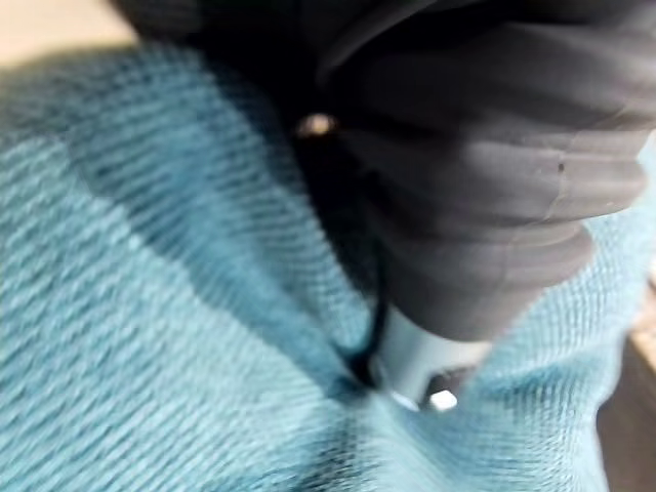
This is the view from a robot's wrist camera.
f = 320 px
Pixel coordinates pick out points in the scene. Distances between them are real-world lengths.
The segment joining pixel (x=452, y=153) and pixel (x=638, y=149) has a length of 44 mm.
Along the optical axis, pixel (x=456, y=287) is offset behind pixel (x=503, y=31) by 25 mm.
In camera coordinates, pixel (x=41, y=261) has a depth of 82 mm.
In this image, the depth of pixel (x=452, y=153) is roughly 68 mm.
